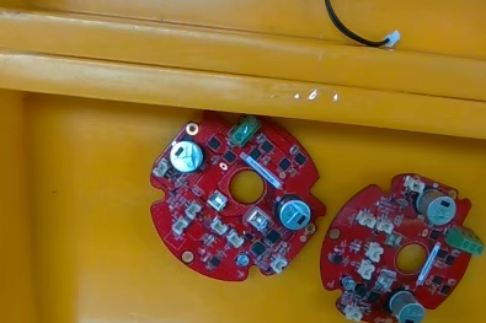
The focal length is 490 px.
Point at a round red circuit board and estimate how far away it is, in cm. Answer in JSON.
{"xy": [197, 214], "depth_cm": 26.0}
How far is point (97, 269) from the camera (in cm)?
28.2
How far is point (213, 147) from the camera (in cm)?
25.8
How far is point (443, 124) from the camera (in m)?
0.20
